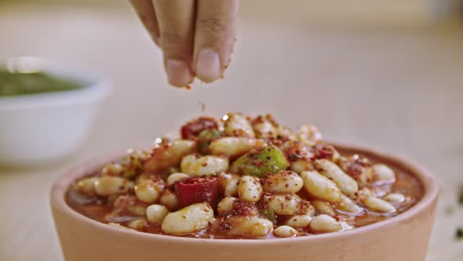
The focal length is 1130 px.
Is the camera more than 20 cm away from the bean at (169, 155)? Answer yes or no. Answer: Yes
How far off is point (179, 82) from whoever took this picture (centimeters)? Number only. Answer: 41.9
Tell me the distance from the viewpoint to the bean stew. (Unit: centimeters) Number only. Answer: 39.4
